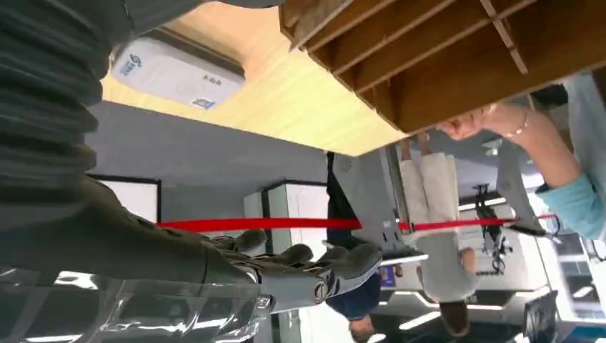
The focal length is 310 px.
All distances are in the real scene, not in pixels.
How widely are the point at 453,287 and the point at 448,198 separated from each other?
2.217 feet

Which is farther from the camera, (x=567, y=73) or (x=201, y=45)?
(x=201, y=45)

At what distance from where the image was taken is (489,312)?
247.10 inches

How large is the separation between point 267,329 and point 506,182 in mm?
3108

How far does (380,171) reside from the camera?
1.693 m

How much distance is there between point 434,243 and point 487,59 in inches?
93.89

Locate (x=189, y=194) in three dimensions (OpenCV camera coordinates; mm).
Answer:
(-1429, 259, 3858)

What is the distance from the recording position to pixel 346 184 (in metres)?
1.664

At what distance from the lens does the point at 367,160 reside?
1.662m

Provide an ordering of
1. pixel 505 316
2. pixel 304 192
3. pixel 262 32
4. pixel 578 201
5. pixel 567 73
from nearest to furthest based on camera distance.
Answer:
pixel 567 73, pixel 262 32, pixel 578 201, pixel 304 192, pixel 505 316

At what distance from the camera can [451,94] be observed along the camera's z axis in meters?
0.242

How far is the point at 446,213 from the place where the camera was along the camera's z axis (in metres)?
2.424

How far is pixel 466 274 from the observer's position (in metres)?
2.248

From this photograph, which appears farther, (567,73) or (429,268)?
(429,268)

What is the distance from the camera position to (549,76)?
0.195 metres

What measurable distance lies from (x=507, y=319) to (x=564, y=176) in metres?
7.006

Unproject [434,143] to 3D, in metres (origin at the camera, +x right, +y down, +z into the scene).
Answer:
(1.305, -0.307, 3.079)

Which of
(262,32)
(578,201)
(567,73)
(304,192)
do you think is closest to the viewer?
(567,73)

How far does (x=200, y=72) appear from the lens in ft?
1.104

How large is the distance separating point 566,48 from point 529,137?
0.531 metres

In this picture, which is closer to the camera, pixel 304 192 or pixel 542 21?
pixel 542 21

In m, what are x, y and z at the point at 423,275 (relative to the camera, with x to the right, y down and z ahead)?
(0.938, 0.794, 2.405)
